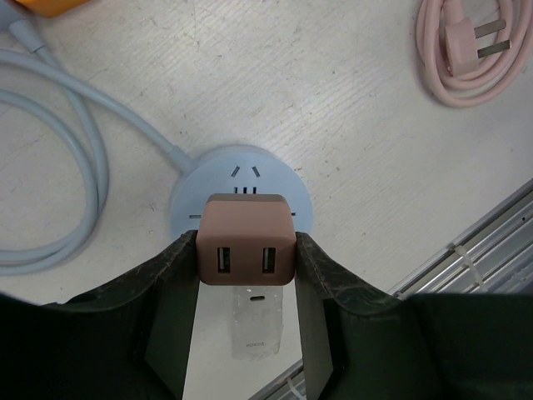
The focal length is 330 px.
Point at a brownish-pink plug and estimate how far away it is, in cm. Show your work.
Position in the image: (246, 235)
Edge pixels: (196, 240), (296, 240)
Size in the image = 296 - 196 = 100 px
Actual size ≈ 3.9 cm
Distance from the camera = focal length · actual size / size in the image = 330 · 3.9 / 100 = 12.9 cm
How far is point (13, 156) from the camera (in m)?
0.209
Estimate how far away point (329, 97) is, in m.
0.241
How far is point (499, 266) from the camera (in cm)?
33.5
